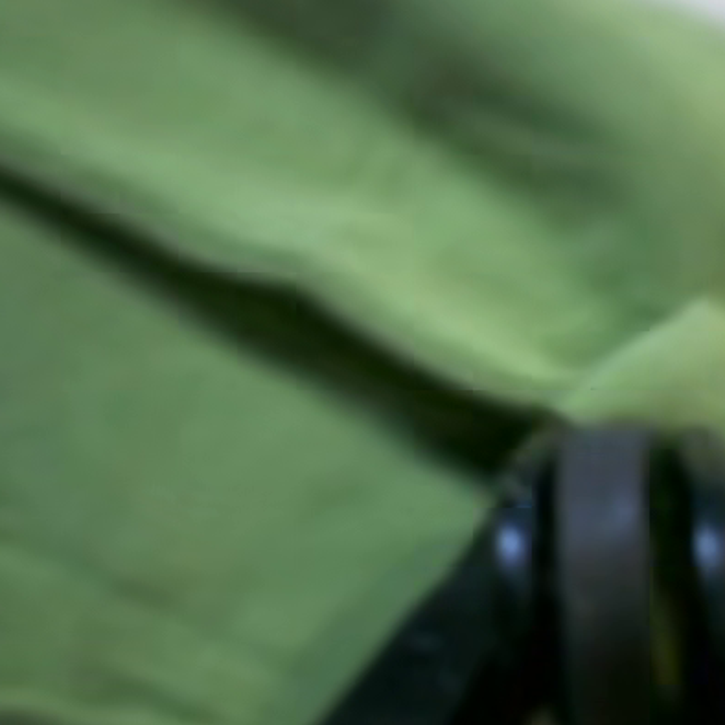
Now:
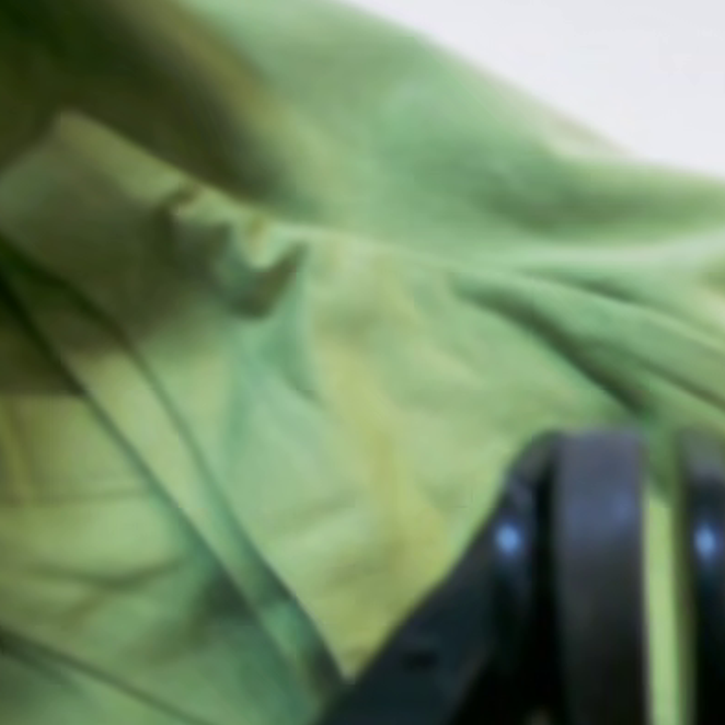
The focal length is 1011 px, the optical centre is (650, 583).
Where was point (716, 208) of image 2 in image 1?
out of view
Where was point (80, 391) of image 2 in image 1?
hidden
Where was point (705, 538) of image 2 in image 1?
on the gripper
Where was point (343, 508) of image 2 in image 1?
out of view
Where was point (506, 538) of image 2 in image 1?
on the gripper
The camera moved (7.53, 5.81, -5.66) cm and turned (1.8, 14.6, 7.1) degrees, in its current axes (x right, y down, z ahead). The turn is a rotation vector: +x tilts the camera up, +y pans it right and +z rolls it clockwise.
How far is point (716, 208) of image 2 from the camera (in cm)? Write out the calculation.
Match in image 1: out of view, so can't triangulate
Depth by eye ~ 20.4 cm
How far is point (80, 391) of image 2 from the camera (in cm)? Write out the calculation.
Match in image 1: hidden, so can't triangulate
Depth by eye ~ 18.2 cm
